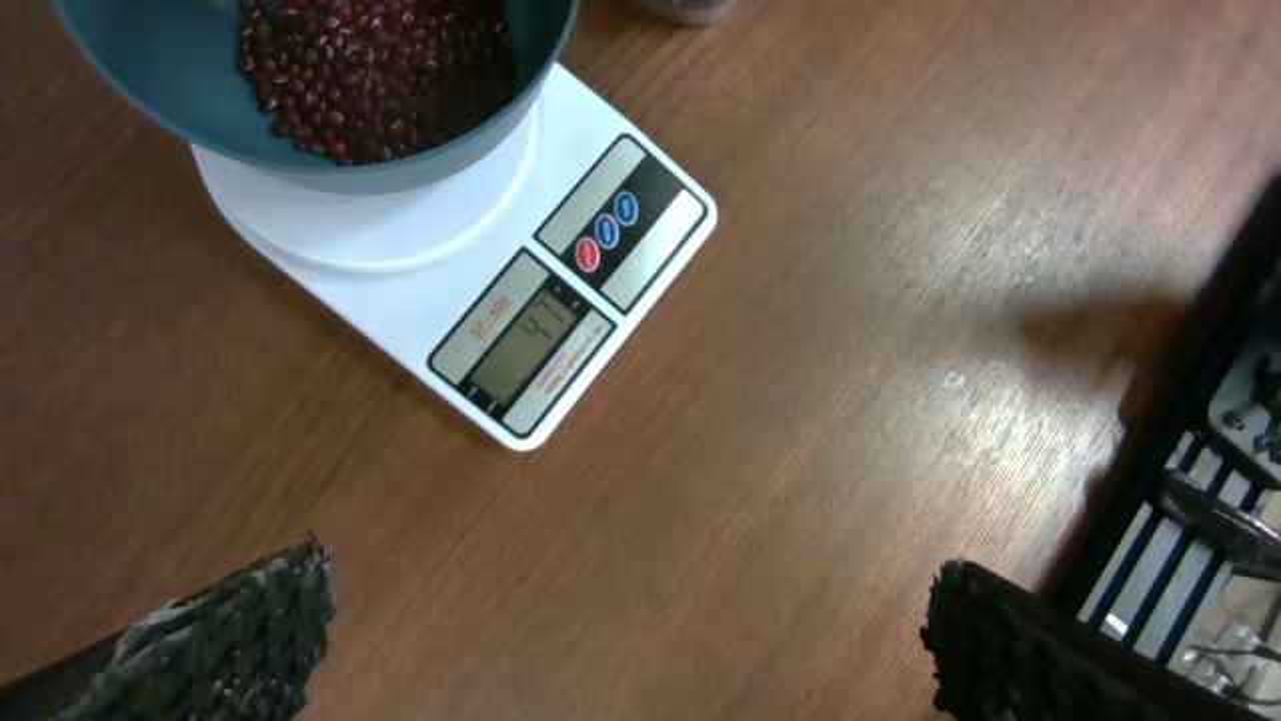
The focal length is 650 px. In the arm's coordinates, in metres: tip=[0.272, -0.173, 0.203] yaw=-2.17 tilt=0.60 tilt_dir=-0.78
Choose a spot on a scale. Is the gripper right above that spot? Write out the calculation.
Scale: at (501, 269)
Going straight down, the gripper lands at: (584, 495)
Error right in the picture ≈ -0.039 m
Error up in the picture ≈ 0.100 m
Picture right, in the arm's axes = (cos(yaw), sin(yaw)) = (cos(-2.17), sin(-2.17)) = (-0.564, -0.826)
Picture up, in the arm's axes = (-sin(yaw), cos(yaw)) = (0.826, -0.564)
Move = error right * picture right + error up * picture up = -0.039 * (-0.564, -0.826) + 0.100 * (0.826, -0.564) = (0.105, -0.024) m
New position = tip + move = (0.272, -0.173) + (0.105, -0.024) = (0.377, -0.197) m
Length of the move = sqrt(0.105^2 + (-0.024)^2) = 0.108 m
Lined up (within 0.02 m)? 0.108 >= 0.02, so no
